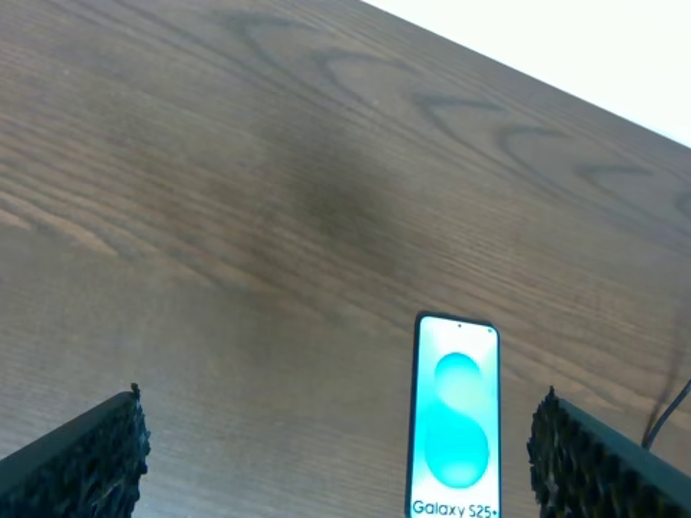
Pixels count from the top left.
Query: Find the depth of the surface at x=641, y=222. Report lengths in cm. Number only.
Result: 51.1
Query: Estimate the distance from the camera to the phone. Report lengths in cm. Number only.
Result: 36.5
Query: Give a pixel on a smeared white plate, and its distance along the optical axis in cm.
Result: no smeared white plate in view
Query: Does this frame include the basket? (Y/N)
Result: N
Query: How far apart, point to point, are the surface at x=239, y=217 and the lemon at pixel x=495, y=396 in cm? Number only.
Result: not found
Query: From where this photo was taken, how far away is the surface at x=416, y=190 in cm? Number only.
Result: 43.6
